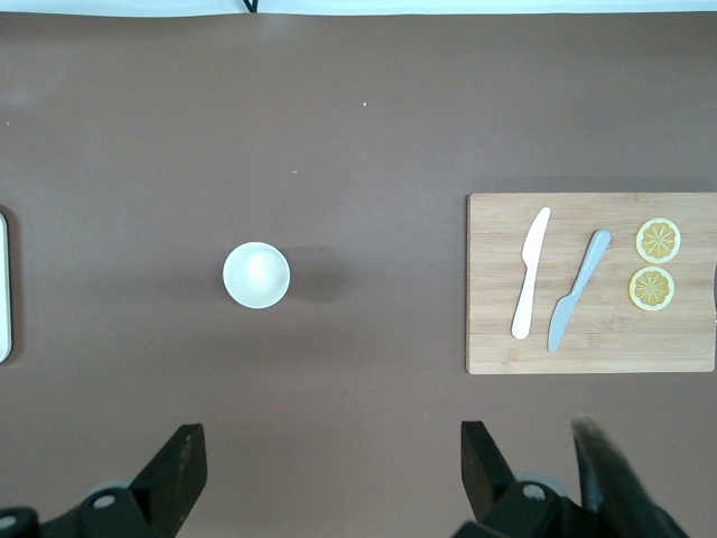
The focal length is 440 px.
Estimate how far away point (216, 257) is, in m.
0.577
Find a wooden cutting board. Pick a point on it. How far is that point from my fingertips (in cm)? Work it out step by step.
Where the fingertips would meet: at (332, 428), depth ≈ 16.4 cm
Wooden cutting board: at (611, 335), depth ≈ 56.7 cm
Ahead = object depth - fingertip depth = 56.7 - 16.4 = 40.3 cm
Right of the fingertips ≈ 34.0 cm
Down from the fingertips ≈ 2.6 cm
Straight-line distance = √(ahead² + right² + down²) = √(40.3² + 34.0² + 2.6²) = 52.8 cm
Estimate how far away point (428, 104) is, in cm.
56.3
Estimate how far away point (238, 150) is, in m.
0.568
